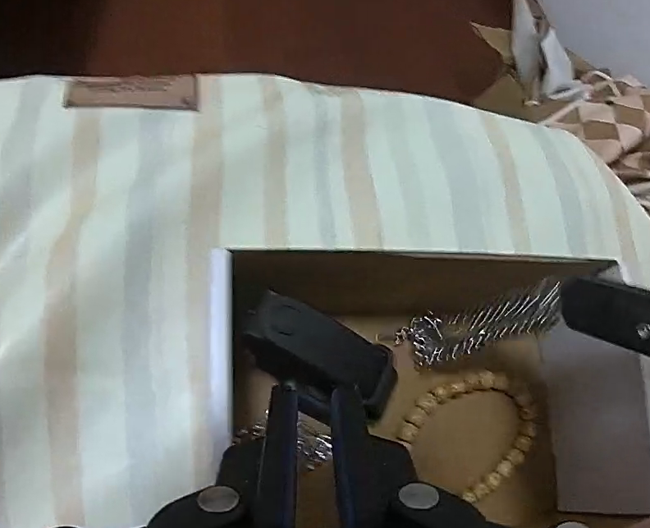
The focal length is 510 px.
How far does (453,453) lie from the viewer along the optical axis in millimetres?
223

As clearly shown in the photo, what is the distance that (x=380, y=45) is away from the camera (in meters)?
0.94

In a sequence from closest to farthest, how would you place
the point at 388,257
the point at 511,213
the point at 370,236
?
the point at 388,257 < the point at 370,236 < the point at 511,213

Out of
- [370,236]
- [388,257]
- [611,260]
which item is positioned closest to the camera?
[388,257]

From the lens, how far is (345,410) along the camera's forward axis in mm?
109

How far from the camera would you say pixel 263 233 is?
0.24 m

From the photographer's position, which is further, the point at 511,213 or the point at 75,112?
the point at 511,213

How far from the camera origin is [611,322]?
0.14 m

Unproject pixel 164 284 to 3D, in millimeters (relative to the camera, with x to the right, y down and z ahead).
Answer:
(-71, 9, 214)

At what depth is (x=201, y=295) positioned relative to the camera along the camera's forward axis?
219mm

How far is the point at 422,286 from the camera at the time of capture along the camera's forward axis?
20.7cm

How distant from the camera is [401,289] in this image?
20.7cm

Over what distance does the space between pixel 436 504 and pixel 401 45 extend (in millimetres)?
1019

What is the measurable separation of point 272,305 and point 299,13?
2.999ft

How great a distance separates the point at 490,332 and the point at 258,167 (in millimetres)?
143

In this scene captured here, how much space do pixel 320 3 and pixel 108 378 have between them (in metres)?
0.96

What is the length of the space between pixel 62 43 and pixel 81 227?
2.520ft

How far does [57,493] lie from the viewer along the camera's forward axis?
17.3 cm

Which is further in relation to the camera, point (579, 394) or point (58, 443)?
point (579, 394)

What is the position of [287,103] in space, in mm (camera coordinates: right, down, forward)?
(-20, -88, 266)

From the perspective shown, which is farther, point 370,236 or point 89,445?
point 370,236

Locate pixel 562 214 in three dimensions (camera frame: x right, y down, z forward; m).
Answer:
(0.147, -0.030, 0.286)
